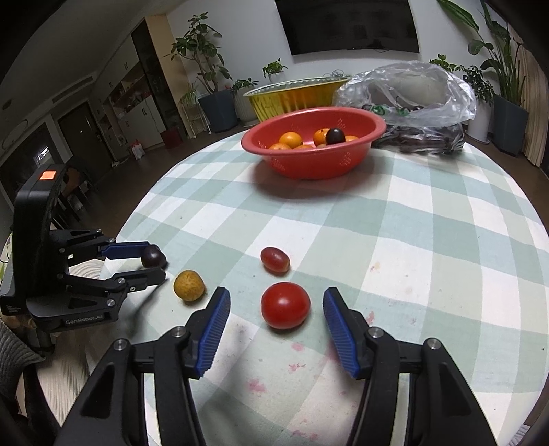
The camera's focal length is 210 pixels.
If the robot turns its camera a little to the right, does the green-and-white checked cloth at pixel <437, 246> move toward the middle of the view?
Yes.

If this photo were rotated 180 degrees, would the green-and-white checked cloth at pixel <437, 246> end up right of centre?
No.

